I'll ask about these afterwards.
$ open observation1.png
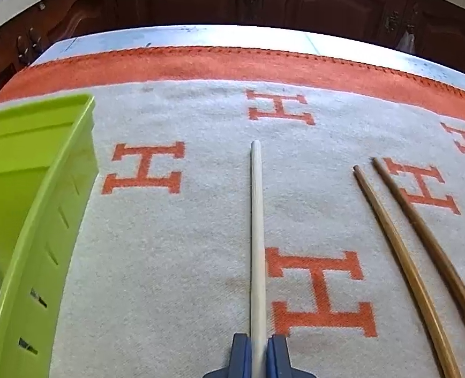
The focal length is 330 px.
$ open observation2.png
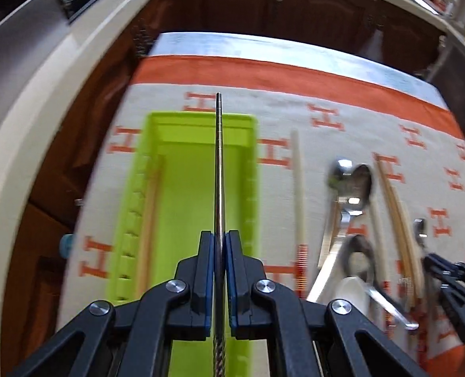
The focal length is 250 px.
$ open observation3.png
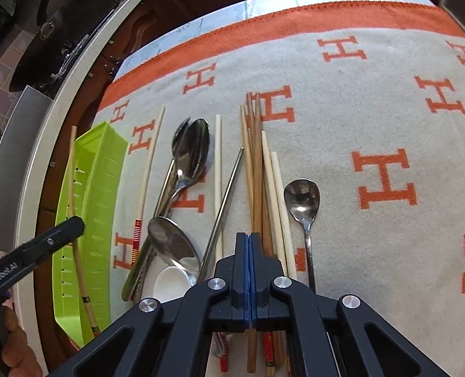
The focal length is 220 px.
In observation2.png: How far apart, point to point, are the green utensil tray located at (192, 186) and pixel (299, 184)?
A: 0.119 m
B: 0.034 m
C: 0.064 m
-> A
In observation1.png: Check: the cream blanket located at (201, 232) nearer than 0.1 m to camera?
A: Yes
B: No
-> B
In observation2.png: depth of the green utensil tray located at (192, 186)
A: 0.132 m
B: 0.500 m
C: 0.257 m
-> C
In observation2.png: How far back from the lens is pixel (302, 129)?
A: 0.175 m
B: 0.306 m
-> B
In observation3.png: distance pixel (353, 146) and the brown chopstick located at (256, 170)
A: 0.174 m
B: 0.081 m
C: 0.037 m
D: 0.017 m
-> B
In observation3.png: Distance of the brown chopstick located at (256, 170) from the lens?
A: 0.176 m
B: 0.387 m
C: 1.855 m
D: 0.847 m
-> A
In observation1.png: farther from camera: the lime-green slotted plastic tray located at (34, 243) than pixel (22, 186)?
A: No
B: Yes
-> A
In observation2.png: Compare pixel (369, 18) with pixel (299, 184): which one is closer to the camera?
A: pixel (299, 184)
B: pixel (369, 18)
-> A
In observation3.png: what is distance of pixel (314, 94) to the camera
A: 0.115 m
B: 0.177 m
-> B
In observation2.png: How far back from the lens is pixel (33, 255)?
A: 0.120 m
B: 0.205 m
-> B
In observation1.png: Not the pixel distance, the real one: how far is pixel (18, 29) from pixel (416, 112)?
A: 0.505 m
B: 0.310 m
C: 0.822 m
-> A
